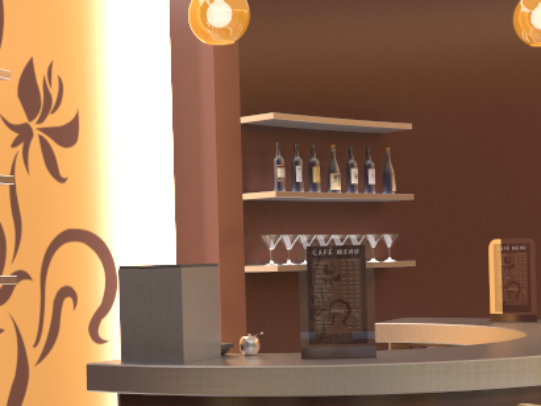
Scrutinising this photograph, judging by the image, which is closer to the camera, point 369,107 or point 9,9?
point 9,9

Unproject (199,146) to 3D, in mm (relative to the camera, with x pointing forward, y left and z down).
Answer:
(7964, 486, -379)

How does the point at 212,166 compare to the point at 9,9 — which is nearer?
the point at 9,9

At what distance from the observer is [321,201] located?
7.34 metres

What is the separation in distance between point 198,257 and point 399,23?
2043mm

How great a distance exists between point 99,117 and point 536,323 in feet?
9.19

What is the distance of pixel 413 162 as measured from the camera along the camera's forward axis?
26.0ft

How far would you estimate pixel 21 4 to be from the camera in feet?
21.2

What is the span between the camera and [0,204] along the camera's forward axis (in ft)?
20.4

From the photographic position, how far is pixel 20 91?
21.0 feet

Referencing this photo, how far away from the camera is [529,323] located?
19.0 ft

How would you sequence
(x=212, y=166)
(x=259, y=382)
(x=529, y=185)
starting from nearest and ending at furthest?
(x=259, y=382) → (x=212, y=166) → (x=529, y=185)

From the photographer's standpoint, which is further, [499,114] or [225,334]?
[499,114]

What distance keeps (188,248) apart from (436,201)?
5.57ft

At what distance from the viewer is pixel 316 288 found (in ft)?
13.4

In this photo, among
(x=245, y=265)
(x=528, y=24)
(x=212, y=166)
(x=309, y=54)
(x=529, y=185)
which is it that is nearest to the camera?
(x=528, y=24)

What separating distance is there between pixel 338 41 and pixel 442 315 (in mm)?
1981

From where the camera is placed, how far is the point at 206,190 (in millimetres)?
7928

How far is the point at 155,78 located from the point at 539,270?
10.2ft

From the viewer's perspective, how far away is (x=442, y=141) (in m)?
8.10

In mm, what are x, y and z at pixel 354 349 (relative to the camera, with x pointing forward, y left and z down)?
(4075, -289, 509)

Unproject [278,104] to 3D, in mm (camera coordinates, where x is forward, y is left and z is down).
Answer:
(7128, -41, -588)

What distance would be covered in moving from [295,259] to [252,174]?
62 centimetres
